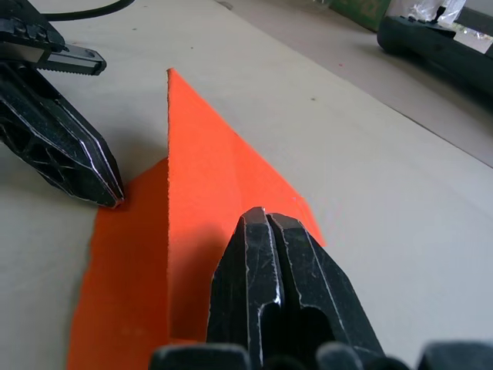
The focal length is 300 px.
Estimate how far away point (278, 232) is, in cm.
7.6
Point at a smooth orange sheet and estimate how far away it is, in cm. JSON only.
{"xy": [204, 207], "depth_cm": 10.2}
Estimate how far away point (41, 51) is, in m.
0.130
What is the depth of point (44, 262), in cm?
11.2
